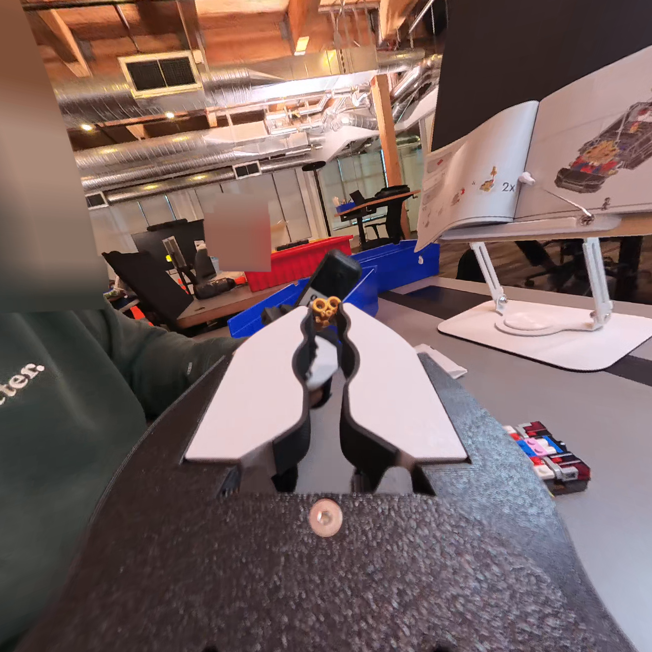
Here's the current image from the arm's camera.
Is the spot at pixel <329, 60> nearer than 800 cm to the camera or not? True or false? true
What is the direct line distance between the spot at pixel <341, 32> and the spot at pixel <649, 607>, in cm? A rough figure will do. approx. 531 cm
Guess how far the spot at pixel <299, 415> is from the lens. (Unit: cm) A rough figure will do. approx. 7 cm
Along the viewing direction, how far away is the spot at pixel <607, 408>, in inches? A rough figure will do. approx. 10 in
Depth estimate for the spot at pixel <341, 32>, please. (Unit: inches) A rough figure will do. approx. 142 in
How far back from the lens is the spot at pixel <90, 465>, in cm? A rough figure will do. approx. 27 cm
